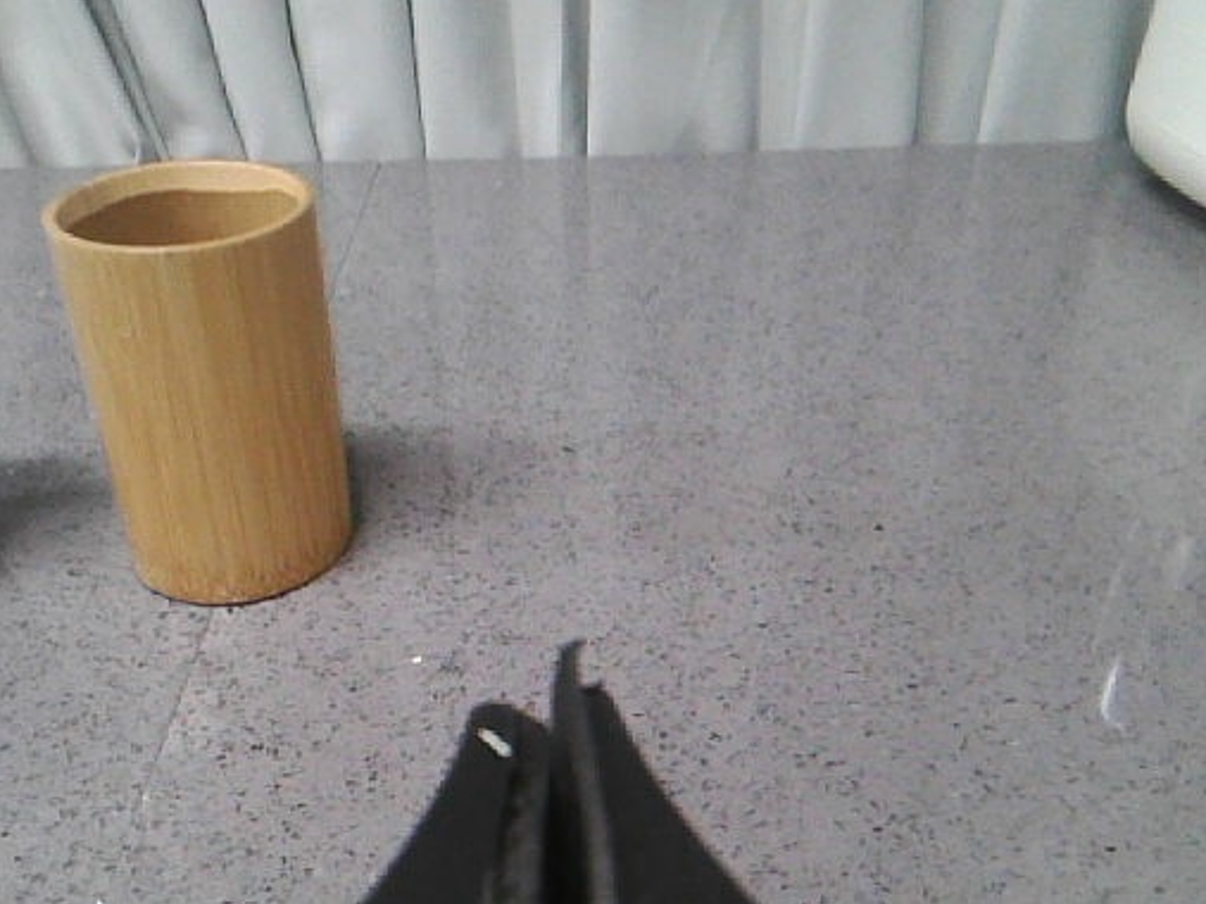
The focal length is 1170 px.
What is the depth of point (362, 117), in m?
0.77
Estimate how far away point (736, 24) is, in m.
0.75
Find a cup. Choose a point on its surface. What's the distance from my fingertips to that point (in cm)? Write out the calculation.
Where the fingertips would meet: pixel (552, 788), depth ≈ 11.7 cm
Cup: pixel (189, 270), depth ≈ 33.9 cm
Forward = object depth − fingertip depth = 33.9 − 11.7 = 22.2 cm
Right of the fingertips ≈ -9.9 cm
Down from the fingertips ≈ -8.9 cm
Total distance = √(forward² + right² + down²) = √(22.2² + (-9.9)² + (-8.9)²) = 25.9 cm
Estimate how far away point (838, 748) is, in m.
0.34
